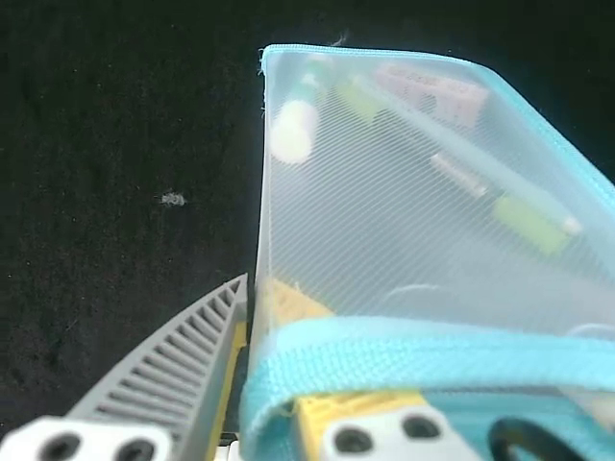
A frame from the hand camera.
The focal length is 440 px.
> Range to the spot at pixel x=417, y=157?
24 cm.
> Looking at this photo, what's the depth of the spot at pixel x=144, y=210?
26 cm.
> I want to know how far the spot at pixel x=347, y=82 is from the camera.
25 cm.
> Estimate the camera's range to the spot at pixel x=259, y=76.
26 cm.
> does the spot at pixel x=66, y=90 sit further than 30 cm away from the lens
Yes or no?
No.
